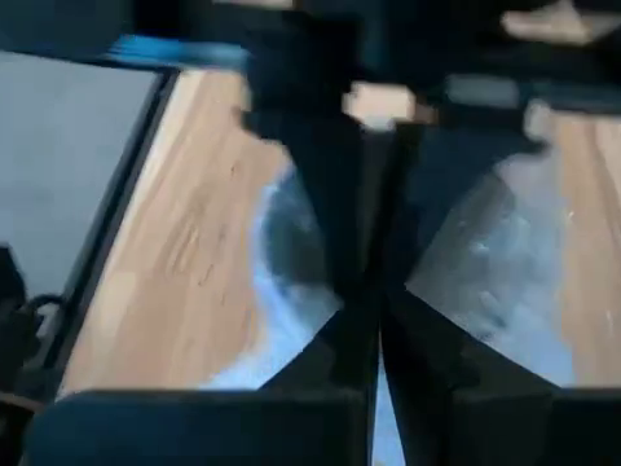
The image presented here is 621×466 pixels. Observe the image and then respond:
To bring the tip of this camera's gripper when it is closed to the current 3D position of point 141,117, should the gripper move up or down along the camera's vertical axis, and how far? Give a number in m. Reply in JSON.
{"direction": "up", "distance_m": 0.110}

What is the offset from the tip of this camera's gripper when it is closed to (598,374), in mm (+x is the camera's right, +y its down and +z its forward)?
(129, 54, 95)

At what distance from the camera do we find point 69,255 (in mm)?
276

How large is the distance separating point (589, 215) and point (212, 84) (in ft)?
0.976

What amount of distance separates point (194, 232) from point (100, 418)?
0.246 meters

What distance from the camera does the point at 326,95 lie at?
0.114m

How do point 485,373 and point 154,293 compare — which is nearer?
point 485,373

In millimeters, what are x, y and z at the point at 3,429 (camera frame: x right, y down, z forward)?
(-126, 81, 182)

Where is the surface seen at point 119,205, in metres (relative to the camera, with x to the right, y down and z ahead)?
(-0.128, -0.019, 0.293)

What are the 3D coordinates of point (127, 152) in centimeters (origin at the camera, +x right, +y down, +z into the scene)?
(-13.5, -6.0, 32.1)

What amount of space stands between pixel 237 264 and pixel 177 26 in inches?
6.66

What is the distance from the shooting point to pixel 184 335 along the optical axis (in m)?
0.238

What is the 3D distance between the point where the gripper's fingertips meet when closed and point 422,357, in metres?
0.040

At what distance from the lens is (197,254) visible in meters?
0.265

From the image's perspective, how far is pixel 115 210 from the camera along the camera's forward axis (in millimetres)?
291

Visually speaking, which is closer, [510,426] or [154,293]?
[510,426]

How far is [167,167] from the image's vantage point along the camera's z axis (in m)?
0.308

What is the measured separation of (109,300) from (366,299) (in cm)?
20.8

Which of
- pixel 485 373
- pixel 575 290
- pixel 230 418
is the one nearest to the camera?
pixel 230 418

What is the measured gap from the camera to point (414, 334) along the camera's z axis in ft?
0.245

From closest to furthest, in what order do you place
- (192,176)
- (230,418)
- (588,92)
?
1. (230,418)
2. (588,92)
3. (192,176)

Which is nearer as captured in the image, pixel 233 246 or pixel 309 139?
pixel 309 139

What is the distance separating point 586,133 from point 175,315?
0.306 meters

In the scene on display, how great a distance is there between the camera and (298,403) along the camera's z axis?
0.034 meters

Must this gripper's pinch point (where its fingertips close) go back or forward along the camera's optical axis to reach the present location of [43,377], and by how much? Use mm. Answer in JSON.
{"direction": "forward", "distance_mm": 103}

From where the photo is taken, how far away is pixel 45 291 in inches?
10.35
